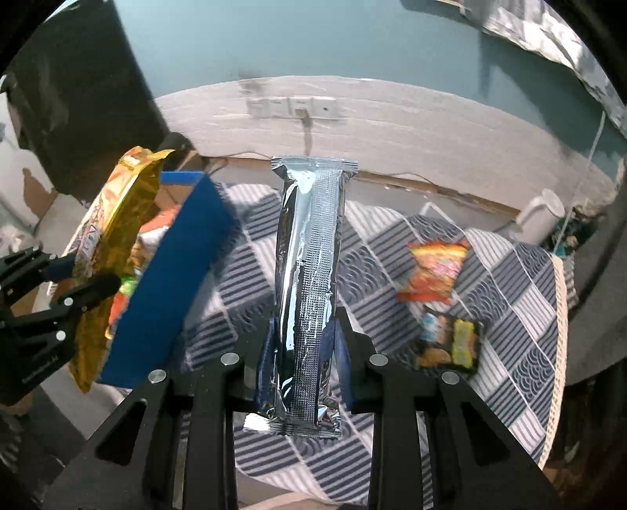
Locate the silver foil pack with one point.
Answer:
(308,286)

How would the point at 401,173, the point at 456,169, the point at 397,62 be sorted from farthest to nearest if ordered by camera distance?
the point at 401,173 > the point at 456,169 > the point at 397,62

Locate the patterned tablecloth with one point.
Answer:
(517, 325)

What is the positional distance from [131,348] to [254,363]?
24.4 centimetres

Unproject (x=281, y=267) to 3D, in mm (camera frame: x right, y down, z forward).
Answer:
(-10, 6, 115)

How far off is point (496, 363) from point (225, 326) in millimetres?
385

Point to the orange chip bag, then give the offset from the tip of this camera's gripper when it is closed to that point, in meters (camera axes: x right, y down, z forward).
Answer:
[435, 270], offset (0.157, -0.017, 0.130)

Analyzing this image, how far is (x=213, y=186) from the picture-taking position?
1.054 ft

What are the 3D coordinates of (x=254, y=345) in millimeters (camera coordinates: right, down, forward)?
(-18, 34, 85)

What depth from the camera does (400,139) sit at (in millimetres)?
704

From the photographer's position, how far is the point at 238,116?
0.819 m

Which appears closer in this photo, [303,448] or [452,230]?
[303,448]

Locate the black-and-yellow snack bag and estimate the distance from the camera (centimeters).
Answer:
[450, 341], 24.5 centimeters

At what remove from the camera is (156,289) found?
0.250 meters

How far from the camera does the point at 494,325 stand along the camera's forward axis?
261mm

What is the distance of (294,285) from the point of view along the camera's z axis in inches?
4.31

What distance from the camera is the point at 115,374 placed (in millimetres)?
188

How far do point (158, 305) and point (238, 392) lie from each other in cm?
25.0

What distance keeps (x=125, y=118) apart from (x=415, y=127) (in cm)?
114.1

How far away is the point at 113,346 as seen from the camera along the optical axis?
188 millimetres

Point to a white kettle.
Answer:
(542, 216)

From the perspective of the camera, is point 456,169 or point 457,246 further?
point 456,169
